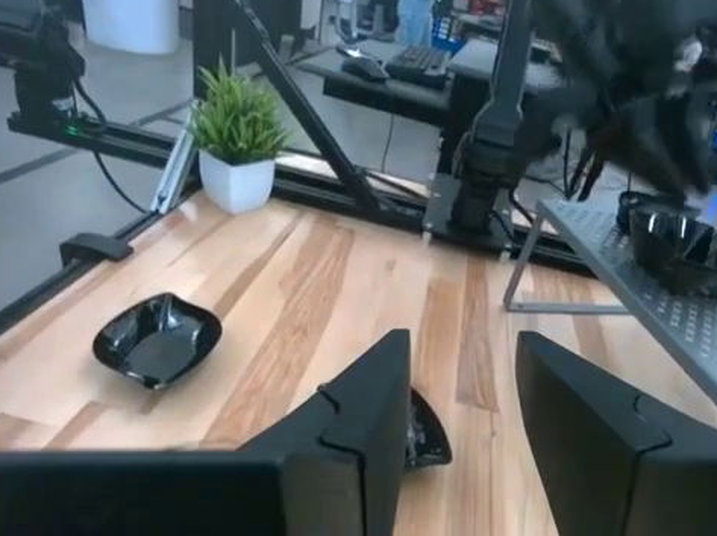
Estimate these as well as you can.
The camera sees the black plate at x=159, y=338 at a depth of 0.394 m.
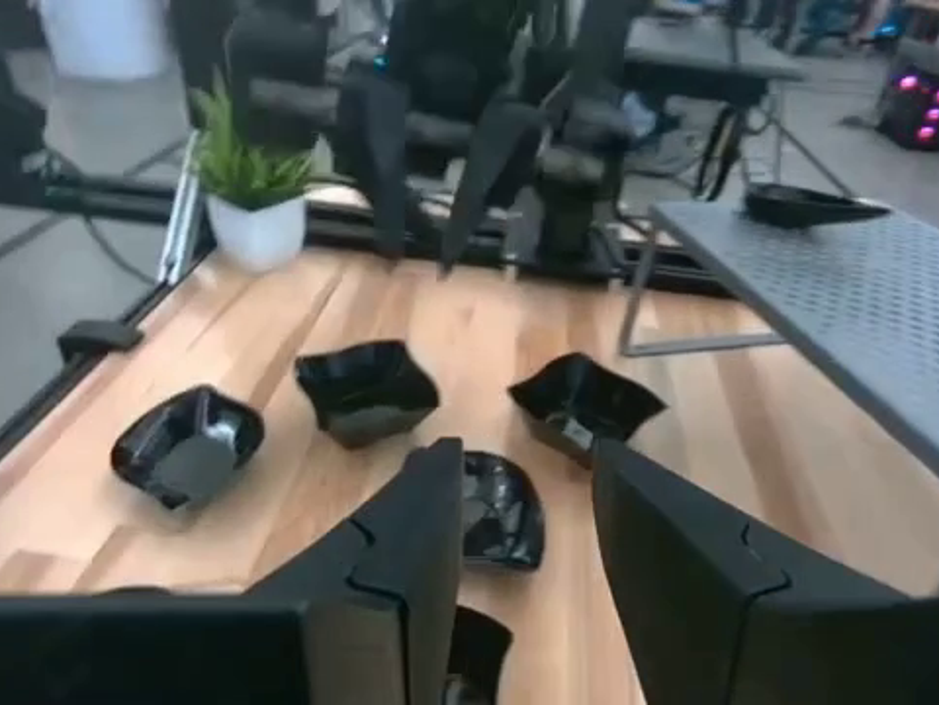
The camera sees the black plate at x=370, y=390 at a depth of 0.474 m.
